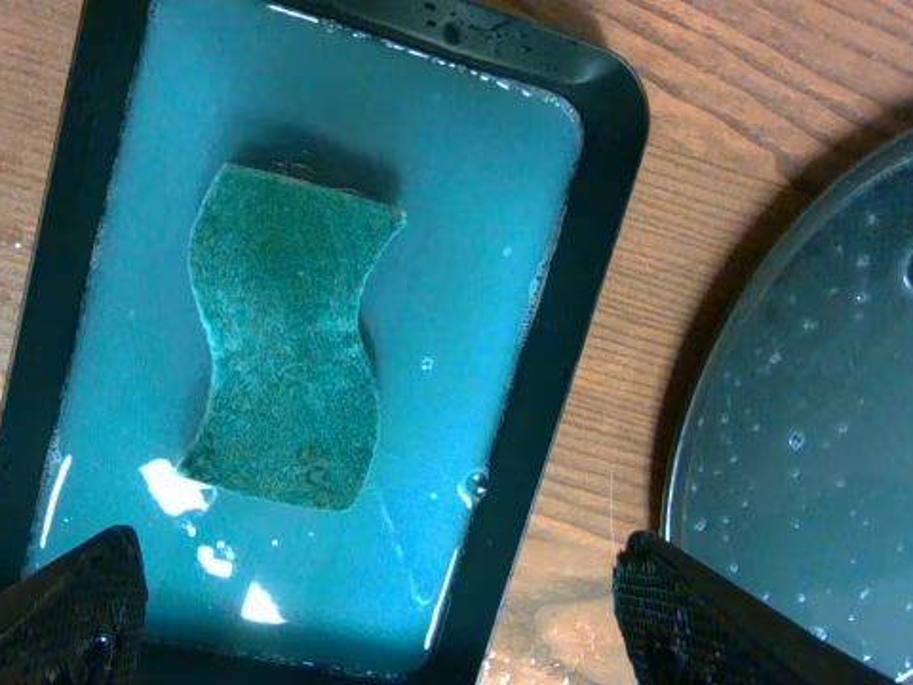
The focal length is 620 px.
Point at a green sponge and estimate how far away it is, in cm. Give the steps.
Position in the image: (290, 236)
Edges: (263, 497), (304, 182)
Span in pixels = sqrt((304 - 263)^2 + (497 - 182)^2) = 318 px
Real span ≈ 11.4 cm
Depth = focal length * real span / span in pixels = 620 * 11.4 / 318 = 22.2 cm
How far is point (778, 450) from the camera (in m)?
0.280
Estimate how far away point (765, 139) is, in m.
0.262
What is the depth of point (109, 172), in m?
0.225
